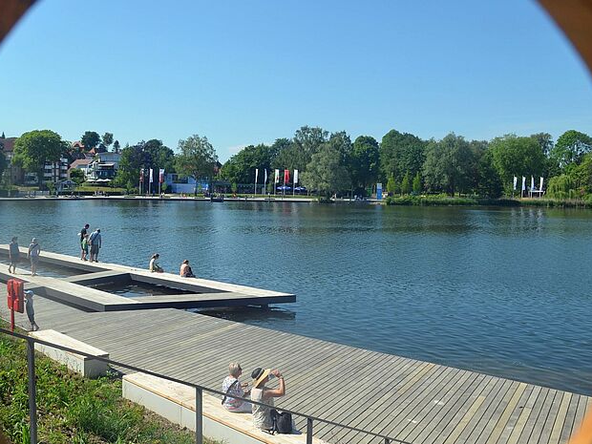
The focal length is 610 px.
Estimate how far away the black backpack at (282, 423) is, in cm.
673.8
